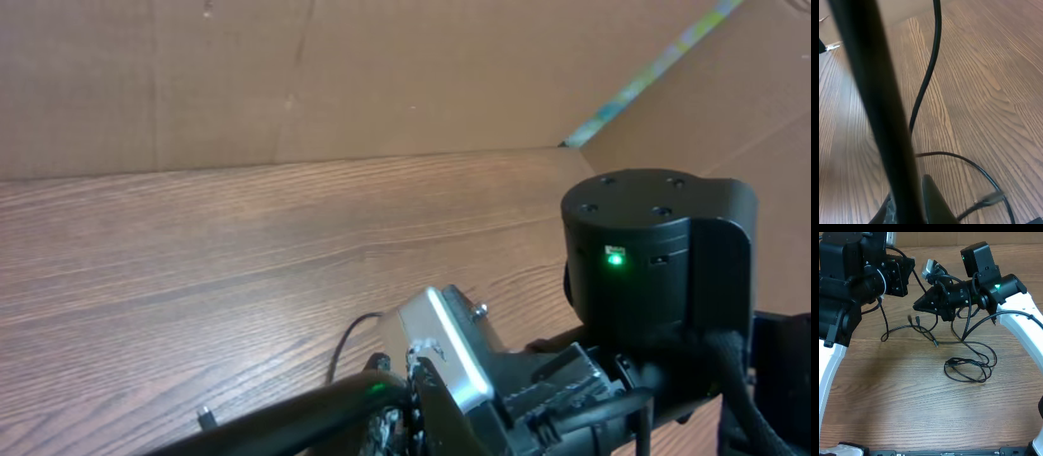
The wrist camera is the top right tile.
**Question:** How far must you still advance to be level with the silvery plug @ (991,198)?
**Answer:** 15.6 centimeters.

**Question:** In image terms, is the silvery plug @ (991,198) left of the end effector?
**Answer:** No.

